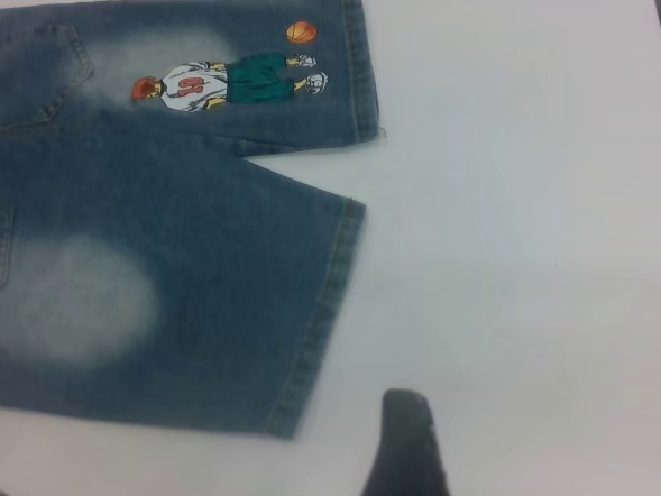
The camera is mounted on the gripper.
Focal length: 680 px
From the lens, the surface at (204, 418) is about 0.43 meters away.
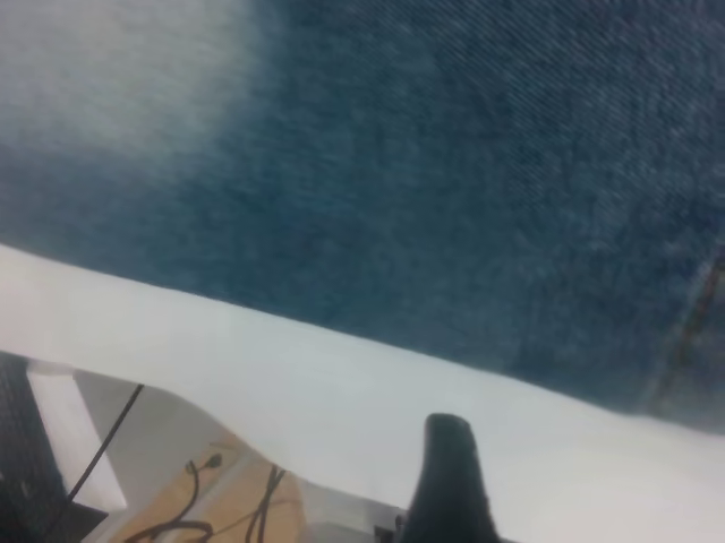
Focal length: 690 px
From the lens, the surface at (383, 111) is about 0.15 meters away.
